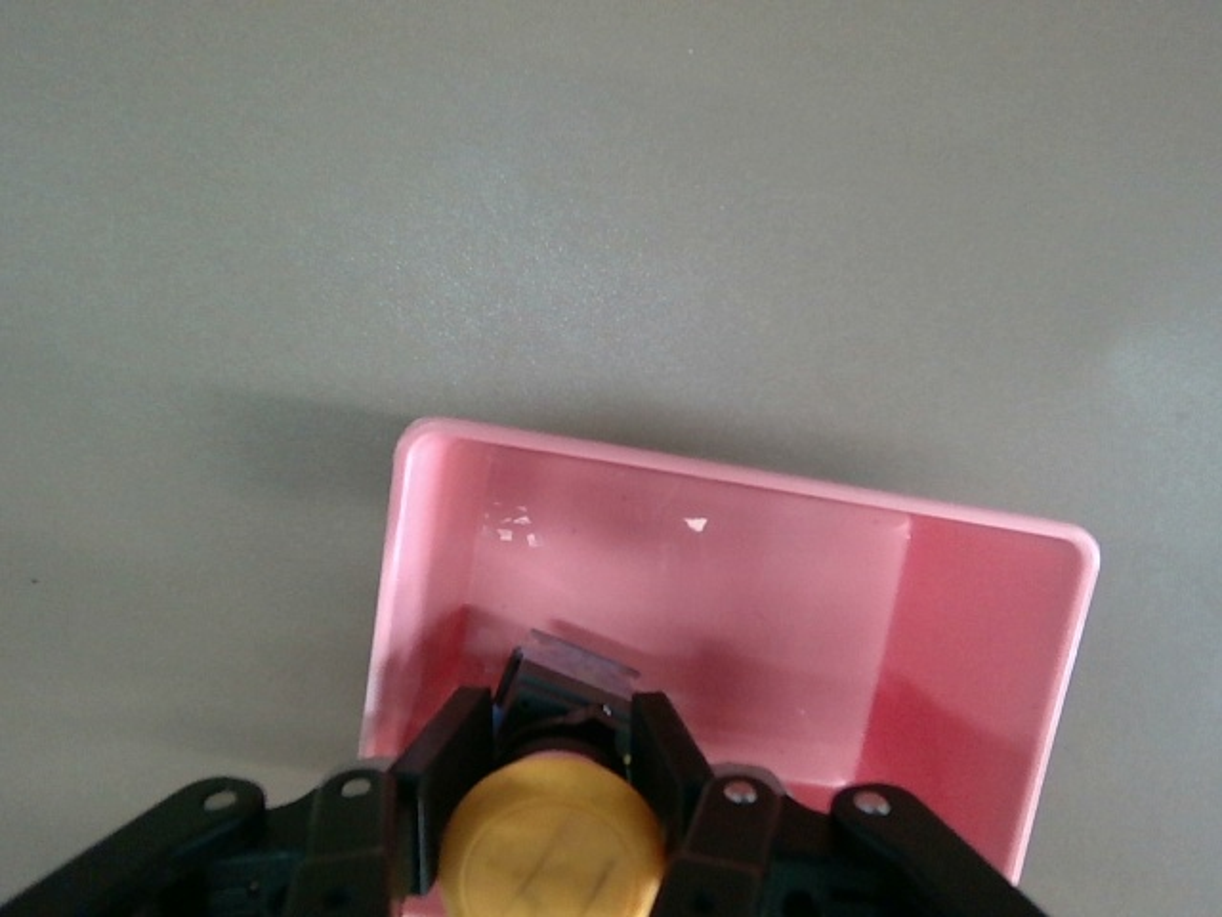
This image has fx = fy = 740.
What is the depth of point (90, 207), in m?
0.202
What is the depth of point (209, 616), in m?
0.217
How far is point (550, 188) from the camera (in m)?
0.205
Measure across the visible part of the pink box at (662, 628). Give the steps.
Physical size ~ 14.3 cm
Edges: (382, 574), (1061, 706)
Size in the image = sqrt((1061 - 382)**2 + (706 - 574)**2) = 692 px
